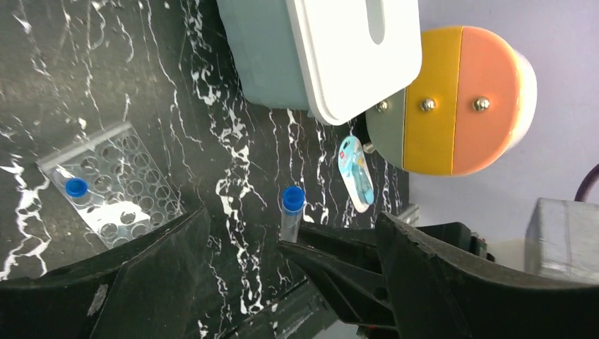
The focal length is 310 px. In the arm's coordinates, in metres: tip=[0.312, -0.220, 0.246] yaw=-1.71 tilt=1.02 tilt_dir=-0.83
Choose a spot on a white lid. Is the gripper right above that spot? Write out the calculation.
White lid: at (356, 70)
Going straight down, the gripper lands at: (126, 164)
Offset right in the picture ≈ 0.166 m
Offset up in the picture ≈ 0.093 m
Picture right, in the arm's axes = (cos(yaw), sin(yaw)) = (cos(-1.71), sin(-1.71)) = (-0.139, -0.990)
Picture up, in the arm's axes = (-sin(yaw), cos(yaw)) = (0.990, -0.139)
Move = offset right × picture right + offset up × picture up = 0.166 × (-0.139, -0.990) + 0.093 × (0.990, -0.139) = (0.069, -0.177) m
Goal = tip + move = (0.312, -0.220) + (0.069, -0.177) = (0.381, -0.397) m
Length of the move = √(0.069² + (-0.177)²) = 0.190 m
Lined up (within 0.02 m)? 0.190 ≥ 0.02, so no
